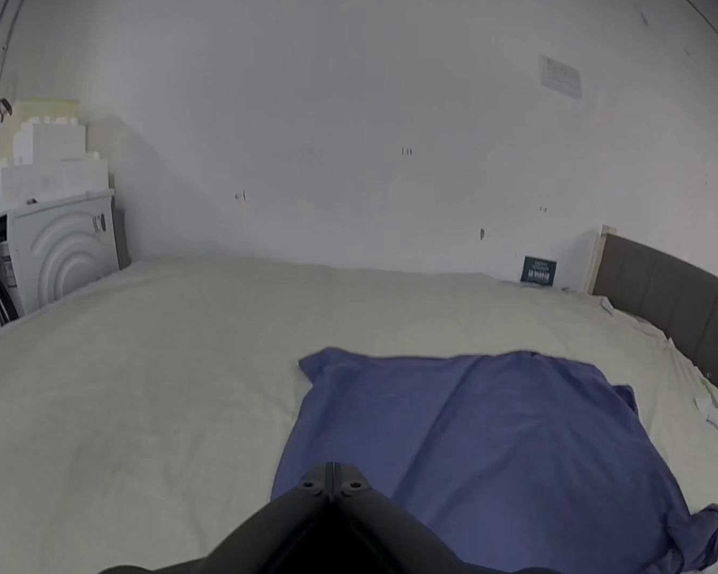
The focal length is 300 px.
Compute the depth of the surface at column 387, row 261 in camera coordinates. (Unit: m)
1.219
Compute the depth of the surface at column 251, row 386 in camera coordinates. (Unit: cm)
41.0
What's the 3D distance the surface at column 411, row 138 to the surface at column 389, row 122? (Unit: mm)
103
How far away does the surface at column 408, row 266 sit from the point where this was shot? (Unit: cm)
122.5
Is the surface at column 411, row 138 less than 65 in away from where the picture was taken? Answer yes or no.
Yes.
